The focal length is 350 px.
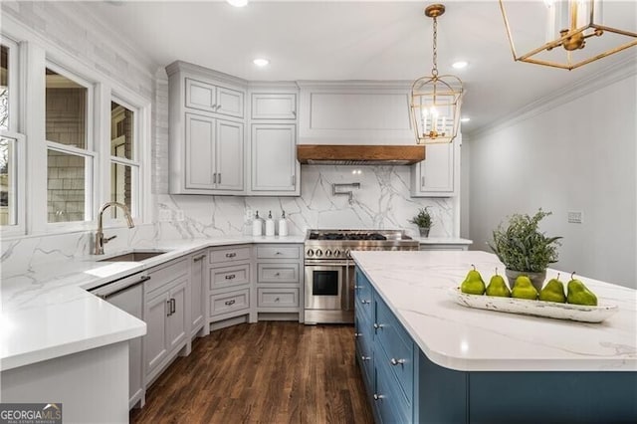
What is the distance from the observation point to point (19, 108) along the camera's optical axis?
6.43 ft

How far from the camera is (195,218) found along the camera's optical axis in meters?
3.82

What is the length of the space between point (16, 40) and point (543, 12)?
326cm

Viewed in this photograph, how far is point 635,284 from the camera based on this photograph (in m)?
3.12

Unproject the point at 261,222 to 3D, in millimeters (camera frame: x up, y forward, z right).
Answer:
(-119, 4035, -651)

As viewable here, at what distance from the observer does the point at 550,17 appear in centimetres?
112

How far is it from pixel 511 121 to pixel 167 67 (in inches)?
180

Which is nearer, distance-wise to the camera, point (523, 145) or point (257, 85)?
point (257, 85)

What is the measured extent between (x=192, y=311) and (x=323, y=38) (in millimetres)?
2503

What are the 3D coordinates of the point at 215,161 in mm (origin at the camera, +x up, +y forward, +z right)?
(518, 3654, -1062)

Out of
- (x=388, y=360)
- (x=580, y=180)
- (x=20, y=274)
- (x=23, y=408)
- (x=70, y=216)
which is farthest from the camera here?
(x=580, y=180)

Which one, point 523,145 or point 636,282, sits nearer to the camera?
point 636,282

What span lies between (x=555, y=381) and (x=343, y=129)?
315 cm

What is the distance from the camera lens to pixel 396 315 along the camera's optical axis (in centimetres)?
122

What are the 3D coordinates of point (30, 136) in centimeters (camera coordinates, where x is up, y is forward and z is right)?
(42, 199, -162)

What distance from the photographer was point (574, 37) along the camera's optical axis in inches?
41.6

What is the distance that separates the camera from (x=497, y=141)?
18.2 ft

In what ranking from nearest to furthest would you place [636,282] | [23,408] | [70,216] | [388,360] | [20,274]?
[23,408], [388,360], [20,274], [70,216], [636,282]

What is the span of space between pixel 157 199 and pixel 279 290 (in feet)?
4.98

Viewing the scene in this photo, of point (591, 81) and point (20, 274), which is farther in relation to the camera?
point (591, 81)

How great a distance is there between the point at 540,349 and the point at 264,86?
365 centimetres

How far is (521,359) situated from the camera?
84 centimetres

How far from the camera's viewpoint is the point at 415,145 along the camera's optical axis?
148 inches
